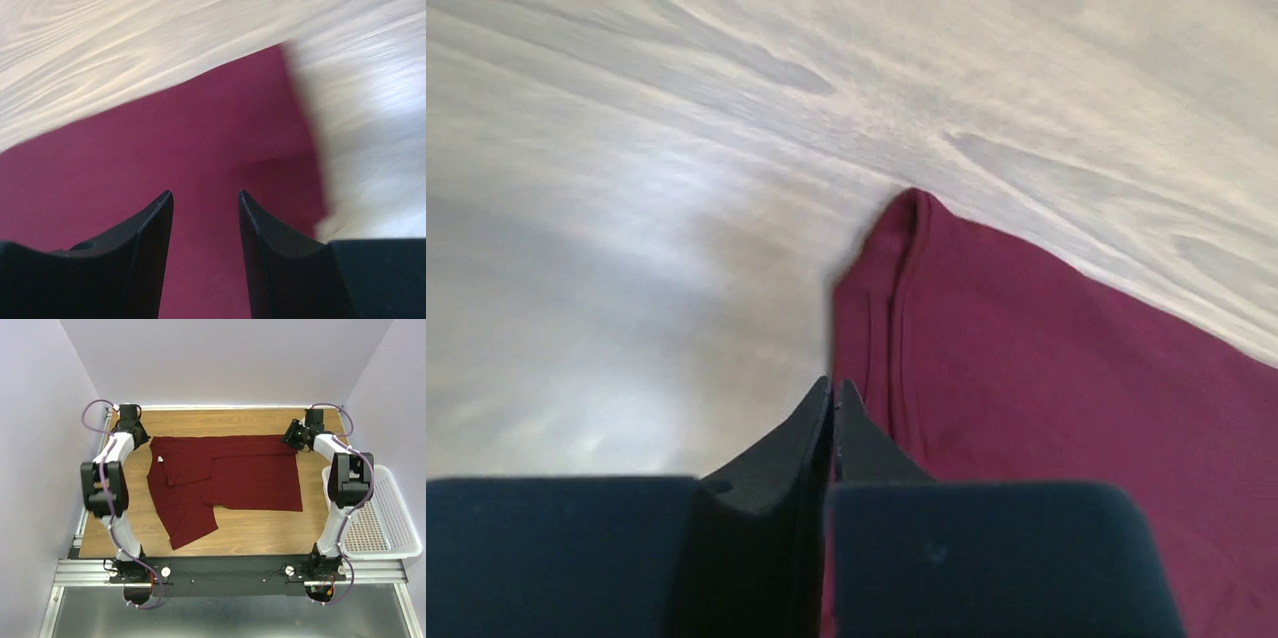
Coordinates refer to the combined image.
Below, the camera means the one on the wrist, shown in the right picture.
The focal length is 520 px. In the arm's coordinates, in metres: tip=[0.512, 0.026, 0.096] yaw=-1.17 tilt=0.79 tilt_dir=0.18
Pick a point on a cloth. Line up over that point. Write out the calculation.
Cloth: at (1025, 384)
Going straight down, the gripper lands at: (802, 353)
Offset right in the picture ≈ 0.098 m
Offset up in the picture ≈ -0.018 m
Picture right, in the arm's axes = (cos(yaw), sin(yaw)) = (cos(-1.17), sin(-1.17)) = (0.390, -0.921)
Picture up, in the arm's axes = (-sin(yaw), cos(yaw)) = (0.921, 0.390)
Move = offset right × picture right + offset up × picture up = 0.098 × (0.390, -0.921) + (-0.018) × (0.921, 0.390) = (0.022, -0.097) m
Goal = tip + move = (0.512, 0.026) + (0.022, -0.097) = (0.534, -0.071) m
Length of the move = √(0.022² + (-0.097)²) = 0.099 m
Already lined up (within 0.02 m)? 0.099 ≥ 0.02, so no
